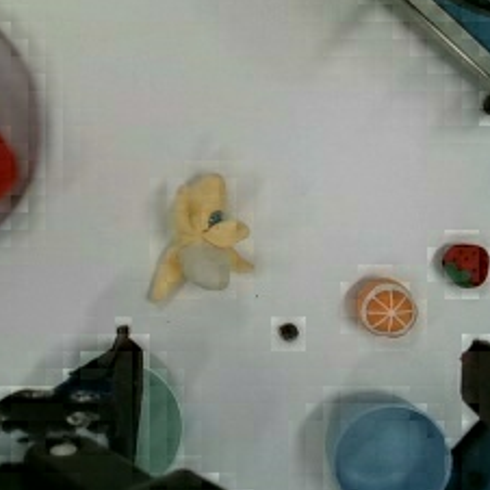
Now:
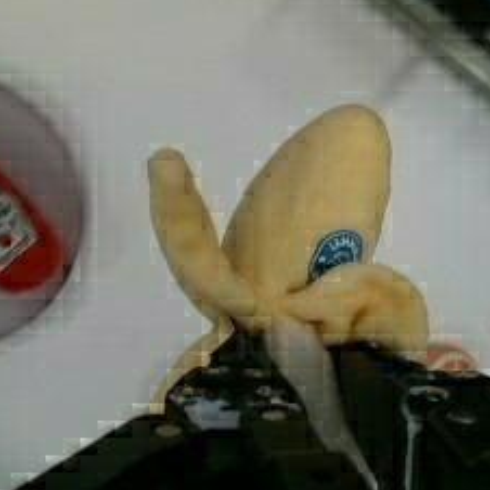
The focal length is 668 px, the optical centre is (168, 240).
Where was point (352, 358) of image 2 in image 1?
moved
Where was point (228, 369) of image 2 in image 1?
on the gripper
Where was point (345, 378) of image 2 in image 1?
moved
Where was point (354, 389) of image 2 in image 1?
moved
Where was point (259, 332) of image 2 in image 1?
moved
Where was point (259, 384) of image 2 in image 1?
on the gripper
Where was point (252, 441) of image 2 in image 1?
on the gripper
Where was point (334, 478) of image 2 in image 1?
on the gripper
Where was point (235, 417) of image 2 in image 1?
on the gripper
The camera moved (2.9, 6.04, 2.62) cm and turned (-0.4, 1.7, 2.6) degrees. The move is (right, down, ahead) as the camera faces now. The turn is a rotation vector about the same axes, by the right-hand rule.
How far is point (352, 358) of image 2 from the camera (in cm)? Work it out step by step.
In image 1: it moved, so can't triangulate
Depth by eye ≈ 14.9 cm
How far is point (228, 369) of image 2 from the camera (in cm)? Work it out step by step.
In image 1: it moves with the camera, so can't triangulate
Depth by eye ≈ 13.8 cm
